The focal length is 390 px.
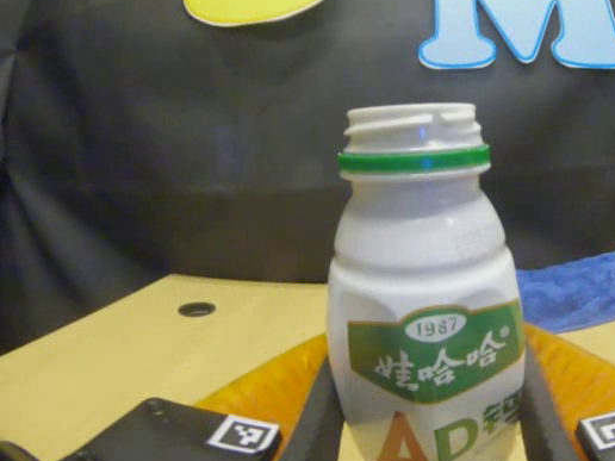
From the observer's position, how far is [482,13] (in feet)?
1.482

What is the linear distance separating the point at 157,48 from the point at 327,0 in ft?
1.087

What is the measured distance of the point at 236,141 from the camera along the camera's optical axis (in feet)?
1.994

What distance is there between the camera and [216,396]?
4.08 inches

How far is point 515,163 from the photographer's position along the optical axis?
1.672 ft

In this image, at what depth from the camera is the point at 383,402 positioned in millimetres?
95

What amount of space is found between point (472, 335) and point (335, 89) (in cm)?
53.6

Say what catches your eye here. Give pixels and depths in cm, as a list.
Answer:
- table (134, 344): 43.6 cm

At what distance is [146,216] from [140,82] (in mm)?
280

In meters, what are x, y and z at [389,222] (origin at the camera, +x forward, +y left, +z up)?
(0.088, -0.019, 0.002)

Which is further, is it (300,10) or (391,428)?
(300,10)

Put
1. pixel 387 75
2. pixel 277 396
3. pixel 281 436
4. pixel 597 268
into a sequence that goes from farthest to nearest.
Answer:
1. pixel 387 75
2. pixel 597 268
3. pixel 277 396
4. pixel 281 436

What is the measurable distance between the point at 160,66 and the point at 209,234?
353 millimetres

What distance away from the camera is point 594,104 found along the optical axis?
0.447m

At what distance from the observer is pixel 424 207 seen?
0.280 feet

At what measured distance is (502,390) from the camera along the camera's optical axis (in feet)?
0.296

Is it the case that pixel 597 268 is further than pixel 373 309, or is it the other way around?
pixel 597 268

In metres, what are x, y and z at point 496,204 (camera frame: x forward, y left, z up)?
(0.536, -0.291, 0.040)
